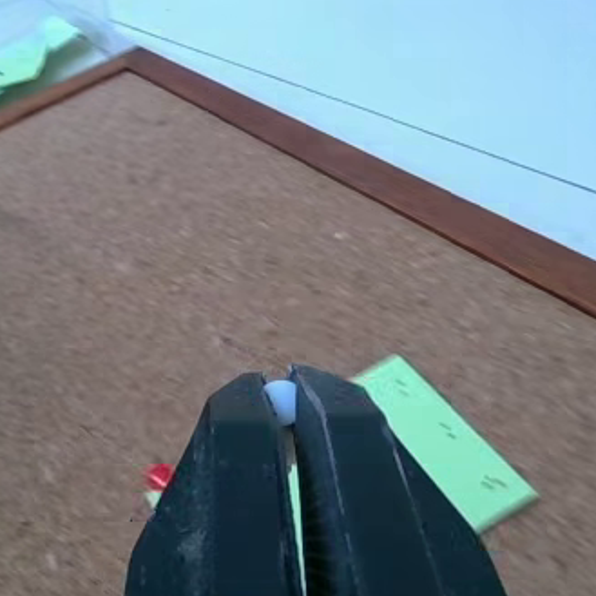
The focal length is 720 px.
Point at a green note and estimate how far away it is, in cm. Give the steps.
Position in the image: (466, 468)
Edge pixels: (368, 370), (508, 514)
Span in pixels = sqrt((508 - 368)^2 + (514 - 370)^2) = 201 px
Actual span ≈ 5.0 cm
Distance = focal length * actual span / span in pixels = 720 * 5.0 / 201 = 17.9 cm
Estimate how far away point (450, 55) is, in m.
0.325
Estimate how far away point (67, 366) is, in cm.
21.5
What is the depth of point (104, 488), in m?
0.181
